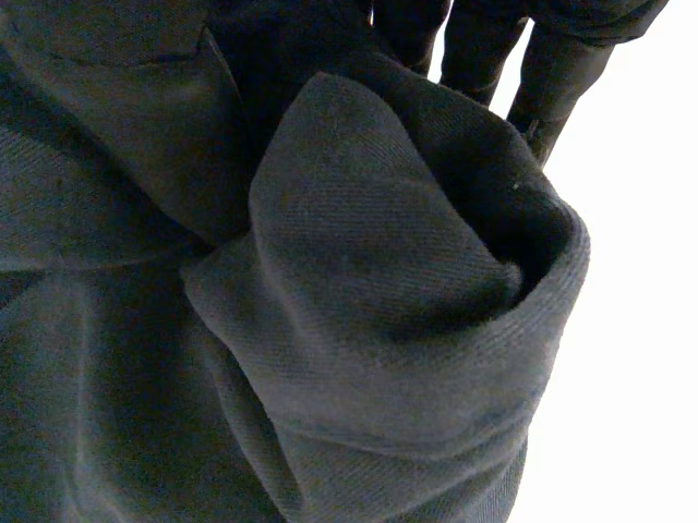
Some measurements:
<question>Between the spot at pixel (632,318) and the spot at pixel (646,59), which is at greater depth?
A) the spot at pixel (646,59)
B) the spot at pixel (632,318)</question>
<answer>A</answer>
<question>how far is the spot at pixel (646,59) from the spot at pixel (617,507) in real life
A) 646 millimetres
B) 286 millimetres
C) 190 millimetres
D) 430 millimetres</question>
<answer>A</answer>
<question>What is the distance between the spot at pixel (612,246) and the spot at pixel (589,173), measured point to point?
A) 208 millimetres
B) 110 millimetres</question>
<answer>B</answer>
